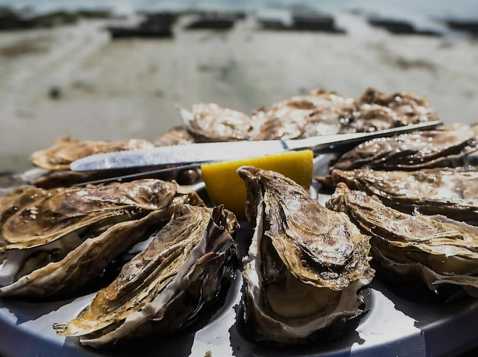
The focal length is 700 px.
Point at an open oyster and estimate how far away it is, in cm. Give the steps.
Position in the image: (162, 280)
Opposite edges: (83, 343), (235, 221)
Size in the image = √((235 − 83)² + (343 − 221)²) = 195 px
Real size ≈ 8.6 cm
Distance from the camera = focal length × real size / size in the image = 700 × 8.6 / 195 = 30.9 cm
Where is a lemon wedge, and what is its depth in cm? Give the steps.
Position in the image: (236, 187)
Opposite edges: (206, 189), (312, 160)
Size in the image = √((312 − 206)² + (189 − 160)²) = 110 px
Real size ≈ 5.7 cm
Distance from the camera = focal length × real size / size in the image = 700 × 5.7 / 110 = 36.3 cm
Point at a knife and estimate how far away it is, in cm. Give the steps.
Position in the image: (227, 149)
Opposite edges: (70, 166), (439, 123)
Size in the image = √((439 − 70)² + (166 − 123)²) = 371 px
Real size ≈ 20.6 cm
Distance from the camera = focal length × real size / size in the image = 700 × 20.6 / 371 = 38.9 cm
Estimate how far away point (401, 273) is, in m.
0.325
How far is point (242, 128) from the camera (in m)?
0.435
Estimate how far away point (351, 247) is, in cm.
30.7
